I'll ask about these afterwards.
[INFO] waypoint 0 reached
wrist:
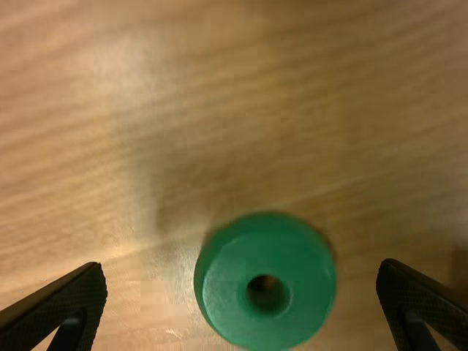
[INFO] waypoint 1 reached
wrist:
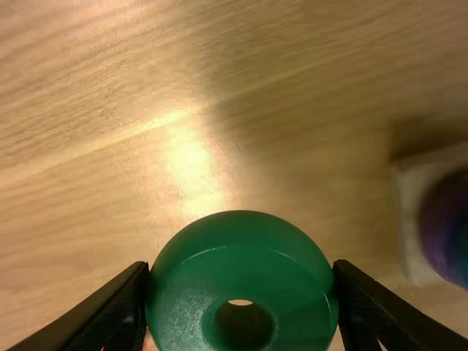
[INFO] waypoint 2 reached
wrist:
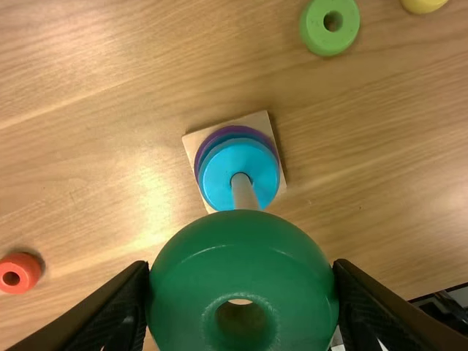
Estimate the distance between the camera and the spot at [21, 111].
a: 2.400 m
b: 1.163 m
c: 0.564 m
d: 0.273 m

d

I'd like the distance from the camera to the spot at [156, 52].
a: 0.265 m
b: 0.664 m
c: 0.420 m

a

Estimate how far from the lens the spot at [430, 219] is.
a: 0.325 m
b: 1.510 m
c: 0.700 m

a

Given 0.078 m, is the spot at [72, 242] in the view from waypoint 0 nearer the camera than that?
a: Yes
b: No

b

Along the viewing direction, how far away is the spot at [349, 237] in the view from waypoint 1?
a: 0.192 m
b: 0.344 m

a

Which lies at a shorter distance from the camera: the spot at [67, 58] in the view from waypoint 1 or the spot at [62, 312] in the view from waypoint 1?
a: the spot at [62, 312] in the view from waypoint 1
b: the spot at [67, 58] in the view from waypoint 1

b

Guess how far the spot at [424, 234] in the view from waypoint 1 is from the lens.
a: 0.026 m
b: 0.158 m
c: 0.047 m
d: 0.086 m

b

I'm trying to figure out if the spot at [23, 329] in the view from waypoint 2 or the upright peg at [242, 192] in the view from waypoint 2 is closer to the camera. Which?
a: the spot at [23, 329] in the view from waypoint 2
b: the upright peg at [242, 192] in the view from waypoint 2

b

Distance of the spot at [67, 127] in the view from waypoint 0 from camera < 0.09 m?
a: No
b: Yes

a

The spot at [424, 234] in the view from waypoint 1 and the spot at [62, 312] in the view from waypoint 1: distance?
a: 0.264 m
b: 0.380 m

a

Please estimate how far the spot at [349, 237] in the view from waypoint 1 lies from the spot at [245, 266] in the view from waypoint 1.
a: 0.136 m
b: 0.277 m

a

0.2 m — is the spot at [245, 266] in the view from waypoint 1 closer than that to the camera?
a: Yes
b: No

a

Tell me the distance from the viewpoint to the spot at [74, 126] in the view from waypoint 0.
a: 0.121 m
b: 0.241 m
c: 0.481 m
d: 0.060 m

a

